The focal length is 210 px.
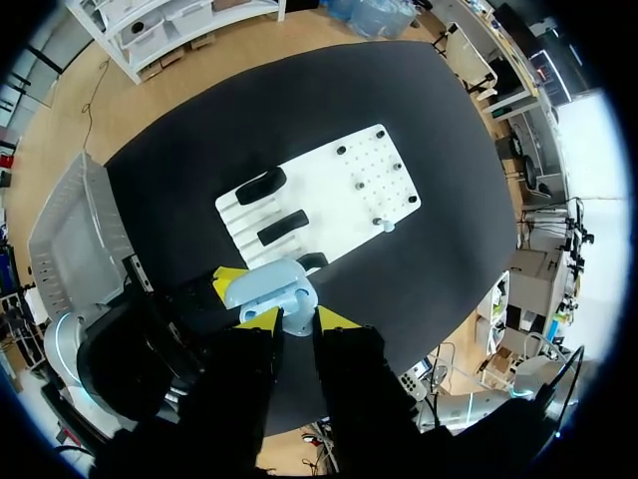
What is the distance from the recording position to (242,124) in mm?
280

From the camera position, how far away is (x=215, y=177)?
279 mm

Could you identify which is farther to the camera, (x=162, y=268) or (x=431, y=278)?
(x=431, y=278)

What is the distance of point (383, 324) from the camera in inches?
13.13

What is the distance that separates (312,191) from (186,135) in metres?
0.219

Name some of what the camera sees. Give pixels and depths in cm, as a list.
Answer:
- pale blue earbud (296, 321): 10.6 cm

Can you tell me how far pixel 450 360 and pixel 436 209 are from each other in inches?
66.77

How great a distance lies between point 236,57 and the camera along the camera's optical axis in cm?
93.5

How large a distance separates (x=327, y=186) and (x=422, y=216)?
183 millimetres

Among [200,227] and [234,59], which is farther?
[234,59]

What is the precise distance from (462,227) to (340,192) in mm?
285

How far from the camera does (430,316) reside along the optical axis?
0.353 meters

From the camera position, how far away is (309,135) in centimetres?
29.7

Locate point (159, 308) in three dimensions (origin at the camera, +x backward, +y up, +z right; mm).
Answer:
(-118, -55, -107)

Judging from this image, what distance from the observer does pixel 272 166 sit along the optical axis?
0.291 m

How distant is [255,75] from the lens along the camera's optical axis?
27.7cm

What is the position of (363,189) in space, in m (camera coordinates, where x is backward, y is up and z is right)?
(-0.306, 0.066, 0.086)

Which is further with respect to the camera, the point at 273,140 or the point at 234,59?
the point at 234,59
